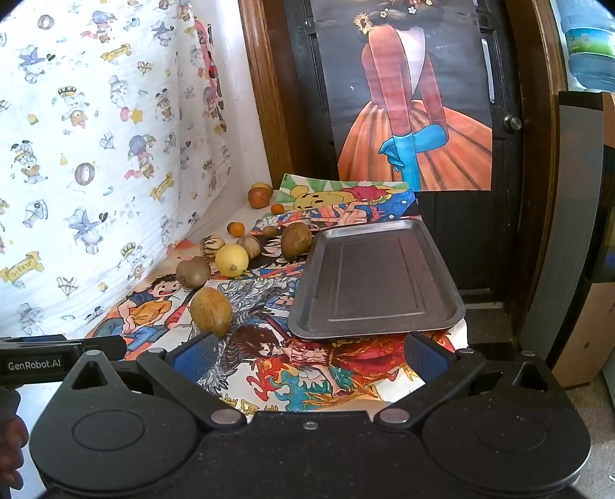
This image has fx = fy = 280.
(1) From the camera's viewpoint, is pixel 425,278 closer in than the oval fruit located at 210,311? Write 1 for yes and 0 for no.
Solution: 0
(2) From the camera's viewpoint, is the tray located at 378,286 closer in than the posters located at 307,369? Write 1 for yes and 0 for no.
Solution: 0
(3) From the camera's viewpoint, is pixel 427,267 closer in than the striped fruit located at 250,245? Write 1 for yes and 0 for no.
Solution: 1
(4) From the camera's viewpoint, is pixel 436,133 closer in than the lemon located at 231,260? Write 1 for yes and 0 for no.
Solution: 0
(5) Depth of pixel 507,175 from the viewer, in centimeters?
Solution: In this image, the depth of pixel 507,175 is roughly 87 cm.
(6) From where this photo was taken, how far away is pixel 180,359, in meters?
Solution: Along the camera's viewing axis, pixel 180,359 is 0.09 m out.
